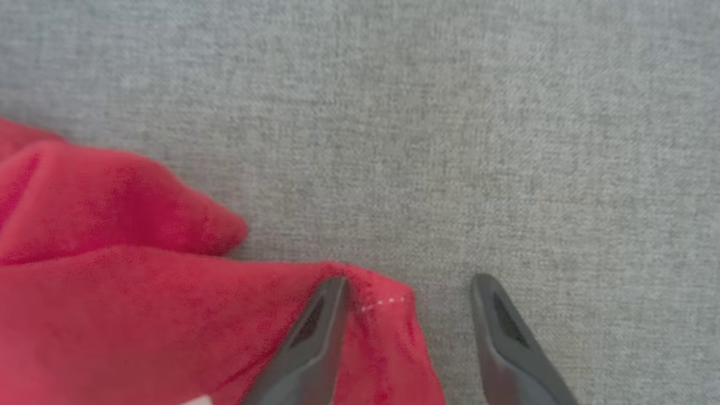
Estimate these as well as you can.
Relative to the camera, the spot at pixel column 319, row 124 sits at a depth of 0.105 meters.
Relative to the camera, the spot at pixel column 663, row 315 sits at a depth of 0.094 meters.
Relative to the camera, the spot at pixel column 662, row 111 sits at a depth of 0.098 meters.
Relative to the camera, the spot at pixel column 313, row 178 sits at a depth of 0.104 meters.
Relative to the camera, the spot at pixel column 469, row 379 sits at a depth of 0.097 meters.
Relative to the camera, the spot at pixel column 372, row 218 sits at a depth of 0.102 meters.
